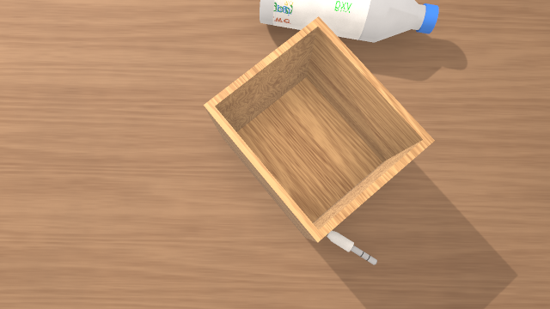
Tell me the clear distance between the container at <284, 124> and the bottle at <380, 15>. 3.7 cm
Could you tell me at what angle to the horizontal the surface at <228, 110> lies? 90°
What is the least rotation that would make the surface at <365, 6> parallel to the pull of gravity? 59°
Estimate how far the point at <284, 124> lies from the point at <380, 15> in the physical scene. 15.0 cm
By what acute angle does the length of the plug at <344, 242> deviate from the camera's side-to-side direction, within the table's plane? 32°
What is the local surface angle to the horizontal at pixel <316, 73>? 90°
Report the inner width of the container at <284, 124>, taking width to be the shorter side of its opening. 11.1 cm
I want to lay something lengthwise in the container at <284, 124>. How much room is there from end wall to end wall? 12.9 cm
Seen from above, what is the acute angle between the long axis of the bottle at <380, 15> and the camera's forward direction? 81°
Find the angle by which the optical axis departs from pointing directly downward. 11°
